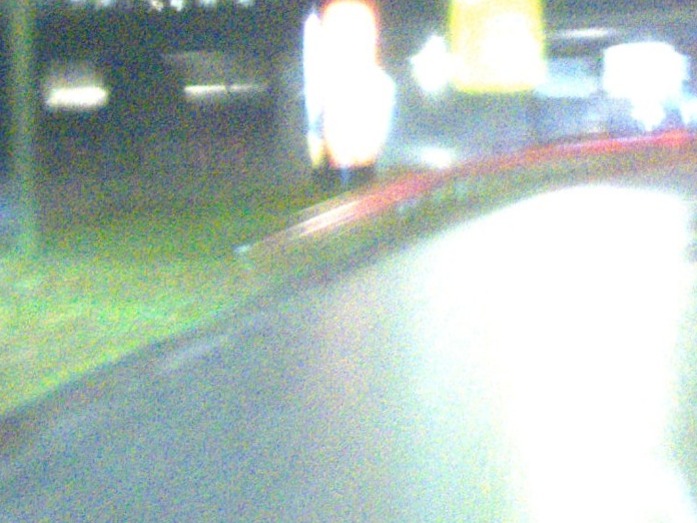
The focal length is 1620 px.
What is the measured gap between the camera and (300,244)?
18908 millimetres

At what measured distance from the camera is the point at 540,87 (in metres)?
45.3

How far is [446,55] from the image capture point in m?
46.0

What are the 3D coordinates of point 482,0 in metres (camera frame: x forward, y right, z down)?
(45.68, 3.79, -7.10)

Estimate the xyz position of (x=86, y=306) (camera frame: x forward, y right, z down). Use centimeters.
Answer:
(1261, -198, 31)

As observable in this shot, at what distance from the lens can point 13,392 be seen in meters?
8.62

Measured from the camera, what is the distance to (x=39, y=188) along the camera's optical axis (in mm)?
17765

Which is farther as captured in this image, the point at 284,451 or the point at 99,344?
the point at 99,344

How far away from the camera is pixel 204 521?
6.48 metres

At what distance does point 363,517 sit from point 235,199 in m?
23.8

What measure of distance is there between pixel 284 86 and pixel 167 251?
56.9 metres

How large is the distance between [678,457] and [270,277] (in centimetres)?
820

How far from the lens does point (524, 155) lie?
45.8 metres

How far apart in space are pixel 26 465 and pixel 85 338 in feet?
10.9

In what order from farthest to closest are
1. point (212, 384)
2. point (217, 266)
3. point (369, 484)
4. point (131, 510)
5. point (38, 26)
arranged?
point (38, 26) > point (217, 266) > point (212, 384) > point (369, 484) > point (131, 510)

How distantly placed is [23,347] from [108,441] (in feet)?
8.03

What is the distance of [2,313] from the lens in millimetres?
12657

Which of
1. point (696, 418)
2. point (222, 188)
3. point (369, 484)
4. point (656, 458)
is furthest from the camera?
point (222, 188)

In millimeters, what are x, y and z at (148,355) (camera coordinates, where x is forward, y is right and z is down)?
(10750, -1287, 576)

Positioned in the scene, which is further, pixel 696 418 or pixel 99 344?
pixel 99 344

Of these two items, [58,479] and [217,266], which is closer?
[58,479]

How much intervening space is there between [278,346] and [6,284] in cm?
501

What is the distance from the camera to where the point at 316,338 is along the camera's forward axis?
38.8 feet
